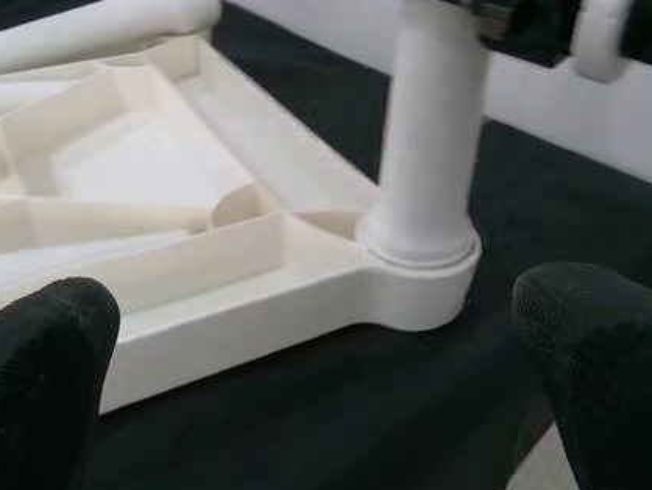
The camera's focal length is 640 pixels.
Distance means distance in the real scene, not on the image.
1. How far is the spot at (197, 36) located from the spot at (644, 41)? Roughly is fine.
39 centimeters.
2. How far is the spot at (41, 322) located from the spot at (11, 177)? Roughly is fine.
34 centimeters.
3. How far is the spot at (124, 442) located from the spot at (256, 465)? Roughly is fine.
5 centimeters.
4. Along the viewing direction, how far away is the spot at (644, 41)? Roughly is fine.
19 centimeters.
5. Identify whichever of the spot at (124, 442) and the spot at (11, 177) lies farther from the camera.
The spot at (11, 177).
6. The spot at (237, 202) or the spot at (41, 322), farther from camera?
The spot at (237, 202).
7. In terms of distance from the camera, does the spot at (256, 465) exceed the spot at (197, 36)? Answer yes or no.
No.
